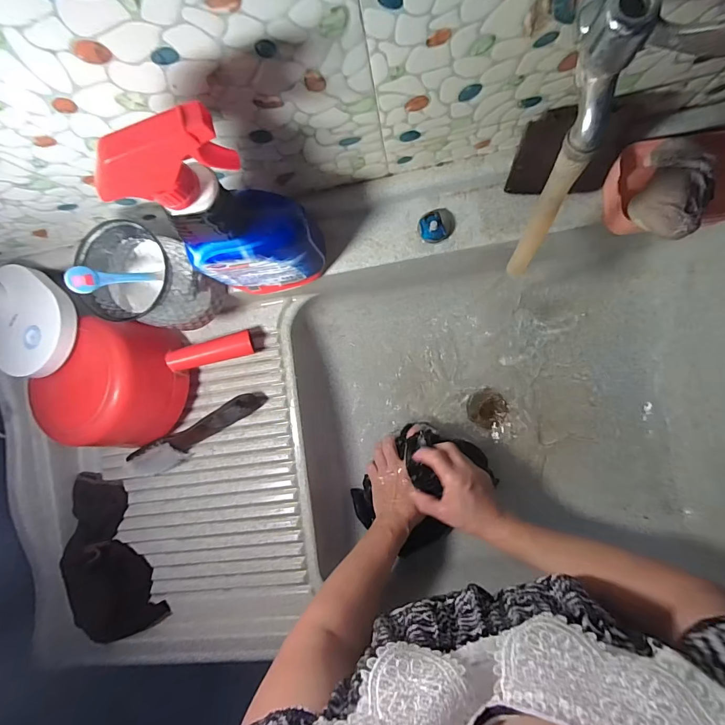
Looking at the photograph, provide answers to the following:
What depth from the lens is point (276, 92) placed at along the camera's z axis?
288 mm

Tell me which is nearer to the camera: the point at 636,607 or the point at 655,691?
the point at 655,691

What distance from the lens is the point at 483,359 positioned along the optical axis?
2.143ft

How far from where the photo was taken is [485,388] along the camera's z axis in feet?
2.083

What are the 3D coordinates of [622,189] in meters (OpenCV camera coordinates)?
(0.277, -0.185, 0.422)

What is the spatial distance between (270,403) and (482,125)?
418 mm

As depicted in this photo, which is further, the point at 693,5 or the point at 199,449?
the point at 199,449

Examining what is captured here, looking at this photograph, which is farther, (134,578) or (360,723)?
(134,578)

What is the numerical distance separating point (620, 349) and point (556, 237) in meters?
0.195

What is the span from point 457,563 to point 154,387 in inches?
19.29

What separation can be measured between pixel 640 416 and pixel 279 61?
639 millimetres

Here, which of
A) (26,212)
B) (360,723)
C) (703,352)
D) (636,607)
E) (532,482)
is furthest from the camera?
(532,482)

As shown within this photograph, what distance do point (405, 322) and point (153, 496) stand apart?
46.3 cm

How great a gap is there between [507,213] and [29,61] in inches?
16.66

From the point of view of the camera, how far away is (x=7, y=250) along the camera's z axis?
0.493m

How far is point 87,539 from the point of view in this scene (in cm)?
55.5

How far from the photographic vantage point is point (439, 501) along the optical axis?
0.530 m

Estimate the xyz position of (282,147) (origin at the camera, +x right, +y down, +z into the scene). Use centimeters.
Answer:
(-7.2, -19.4, 35.6)

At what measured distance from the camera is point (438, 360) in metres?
0.659

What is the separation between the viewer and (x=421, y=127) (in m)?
0.362

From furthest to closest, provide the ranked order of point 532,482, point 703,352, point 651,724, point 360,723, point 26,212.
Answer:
point 532,482 > point 703,352 > point 26,212 > point 360,723 > point 651,724

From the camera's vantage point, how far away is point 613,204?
419 mm

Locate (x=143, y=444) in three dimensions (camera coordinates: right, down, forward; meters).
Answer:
(-0.302, 0.112, 0.545)
